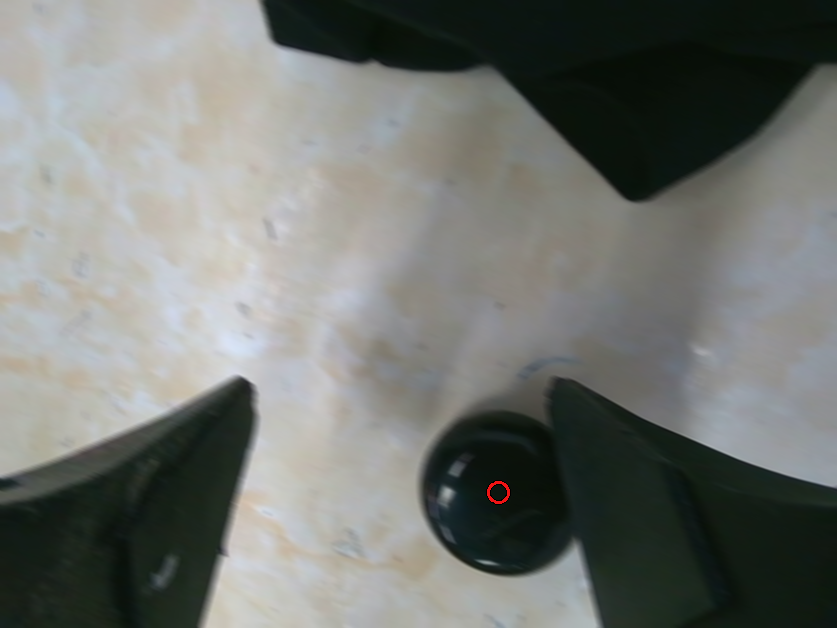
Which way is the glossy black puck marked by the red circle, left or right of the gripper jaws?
right
